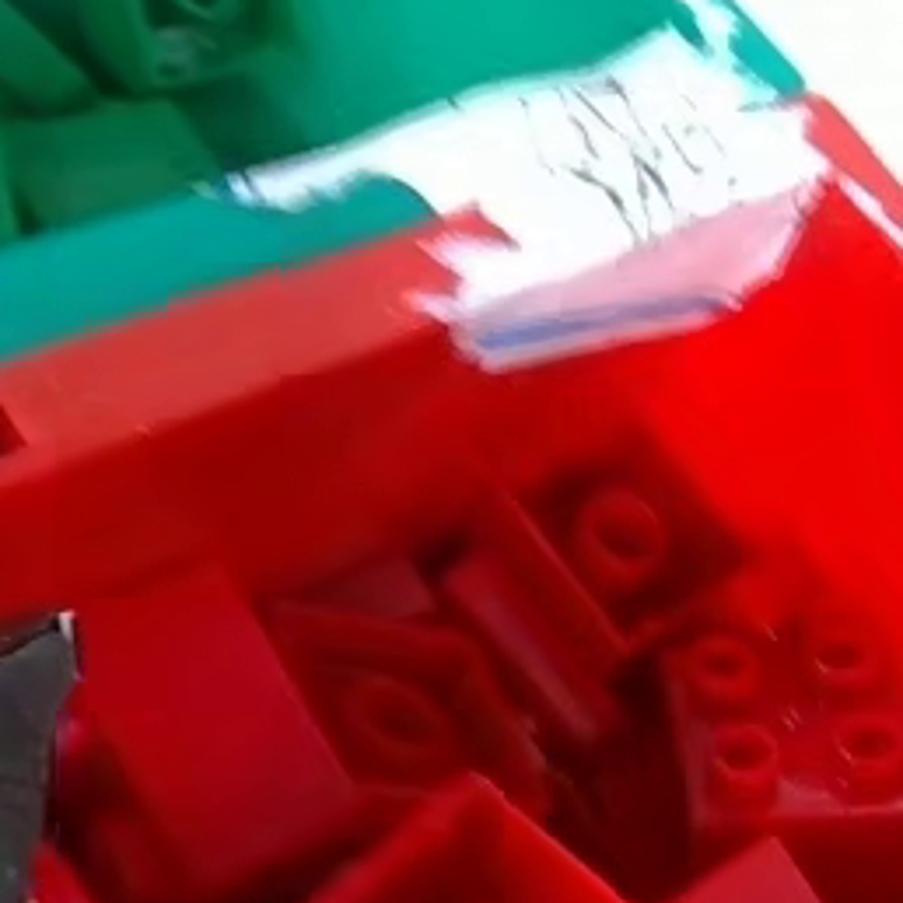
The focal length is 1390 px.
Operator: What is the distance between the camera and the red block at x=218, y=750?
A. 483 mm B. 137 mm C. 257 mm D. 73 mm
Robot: B. 137 mm
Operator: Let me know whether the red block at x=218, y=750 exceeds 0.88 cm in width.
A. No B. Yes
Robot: B. Yes
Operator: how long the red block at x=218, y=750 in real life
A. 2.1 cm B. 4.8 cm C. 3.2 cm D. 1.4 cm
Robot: C. 3.2 cm
